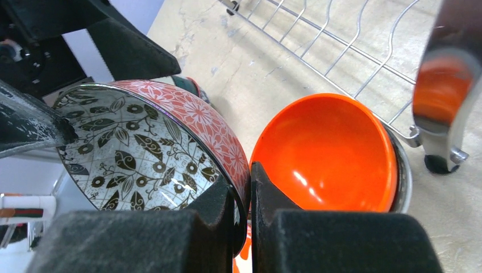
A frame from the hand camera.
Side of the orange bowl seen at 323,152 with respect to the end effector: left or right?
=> right
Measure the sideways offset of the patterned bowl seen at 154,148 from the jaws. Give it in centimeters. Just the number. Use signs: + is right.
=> -5.7
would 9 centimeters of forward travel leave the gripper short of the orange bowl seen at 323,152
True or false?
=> False.
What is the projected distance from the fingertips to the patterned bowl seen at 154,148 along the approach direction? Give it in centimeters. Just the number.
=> 1.5
